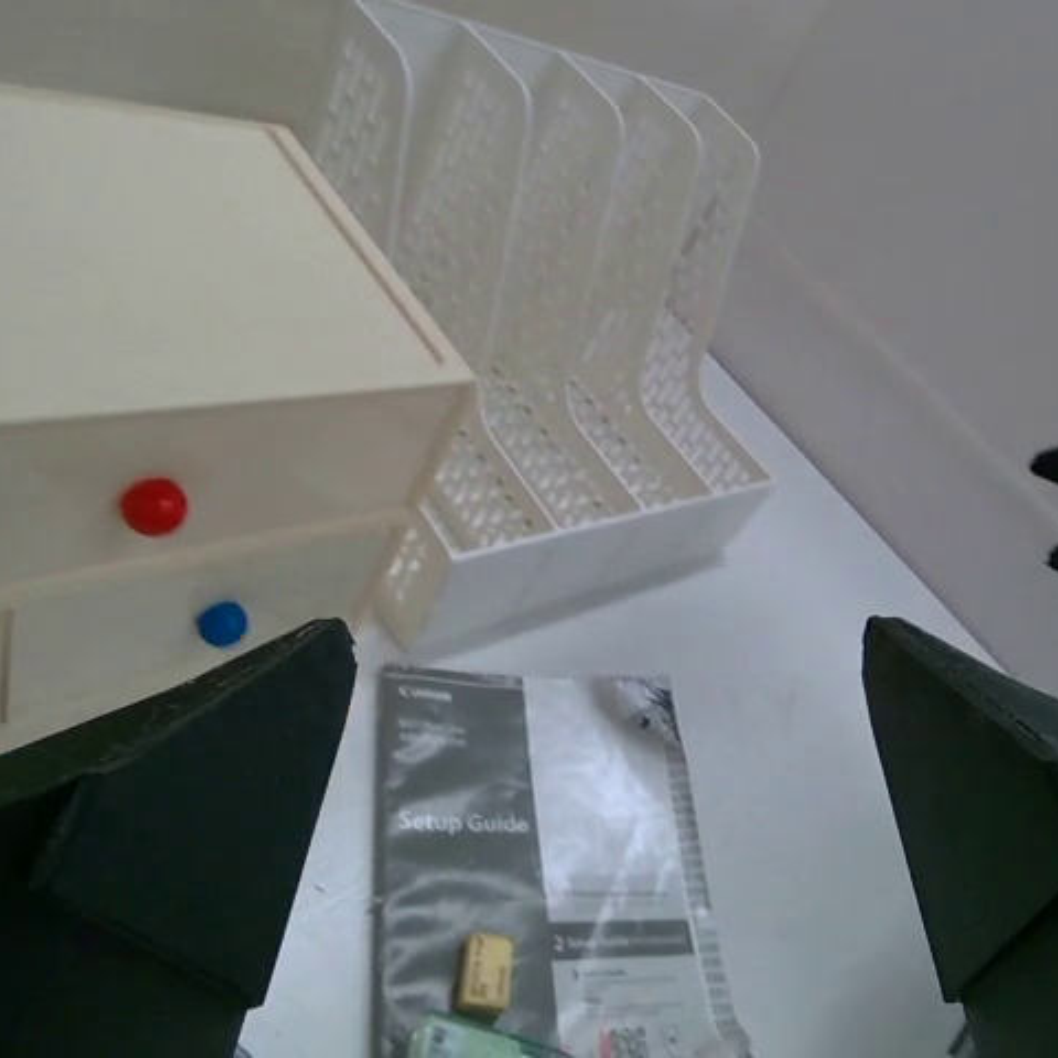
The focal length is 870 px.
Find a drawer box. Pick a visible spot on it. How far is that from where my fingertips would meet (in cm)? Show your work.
Where the fingertips would meet: pixel (600, 635), depth ≈ 14.9 cm
Drawer box: pixel (122, 640), depth ≈ 32.1 cm
Ahead = object depth - fingertip depth = 32.1 - 14.9 = 17.2 cm
Right of the fingertips ≈ -18.6 cm
Down from the fingertips ≈ 2.1 cm
Straight-line distance = sqrt(ahead^2 + right^2 + down^2) = sqrt(17.2^2 + (-18.6)^2 + 2.1^2) = 25.4 cm
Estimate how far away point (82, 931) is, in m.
0.077
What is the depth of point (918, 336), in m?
0.855
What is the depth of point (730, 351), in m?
1.004
